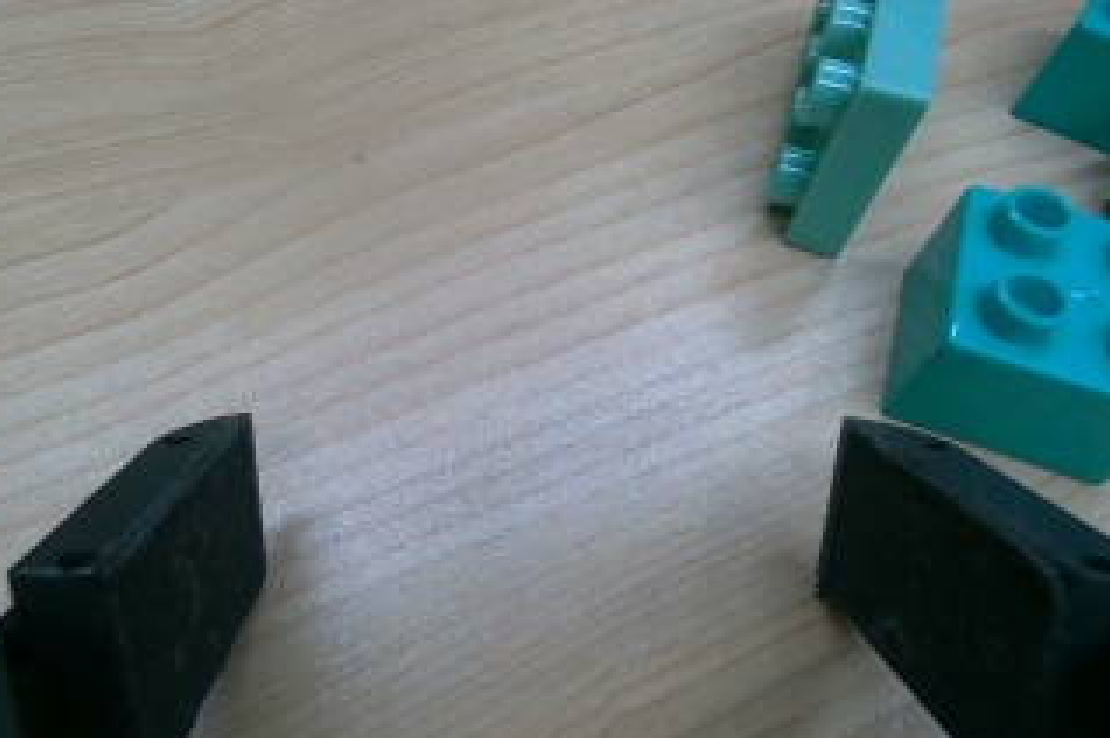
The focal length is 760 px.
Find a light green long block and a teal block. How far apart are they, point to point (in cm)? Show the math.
Light green long block: pixel (863, 106), depth ≈ 10.6 cm
Teal block: pixel (1059, 330), depth ≈ 10.0 cm
Offset in the image plane ≈ 3.9 cm
Depth offset = 10.6 − 10.0 = 0.6 cm
Straight-line distance = √(offset in the image plane² + depth offset²) = √(3.9² + 0.6²) = 3.9 cm
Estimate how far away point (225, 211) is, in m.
0.134
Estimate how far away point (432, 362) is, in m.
0.120
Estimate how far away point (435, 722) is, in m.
0.094
